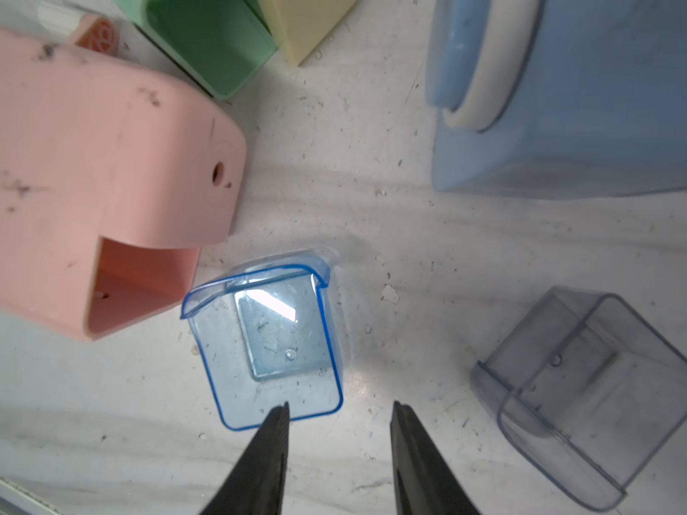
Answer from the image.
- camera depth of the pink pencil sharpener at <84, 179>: 7.7 centimeters.
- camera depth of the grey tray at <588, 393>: 13.2 centimeters.
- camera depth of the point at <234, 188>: 11.7 centimeters.
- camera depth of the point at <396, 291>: 13.1 centimeters.
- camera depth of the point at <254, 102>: 12.5 centimeters.
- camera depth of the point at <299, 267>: 12.9 centimeters.
